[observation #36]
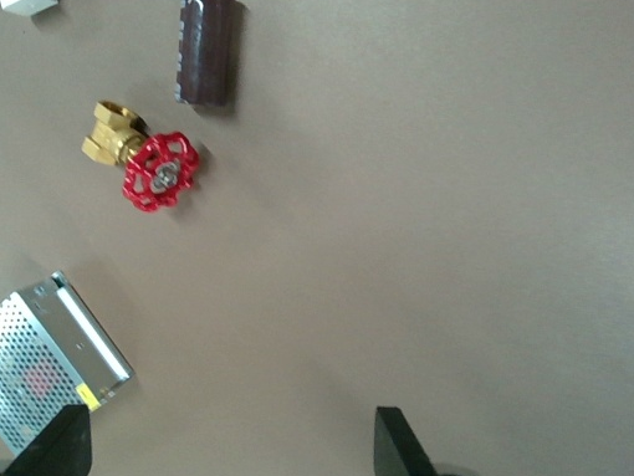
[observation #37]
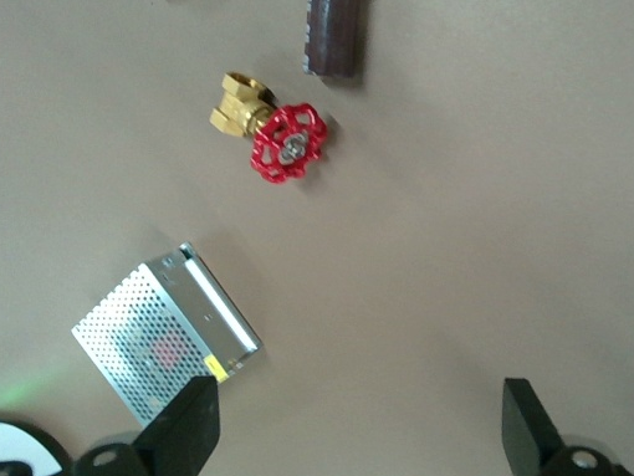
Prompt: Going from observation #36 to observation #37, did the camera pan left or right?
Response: left

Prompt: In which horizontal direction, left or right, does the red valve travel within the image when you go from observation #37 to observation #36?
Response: left

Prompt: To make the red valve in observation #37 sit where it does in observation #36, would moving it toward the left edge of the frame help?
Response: yes

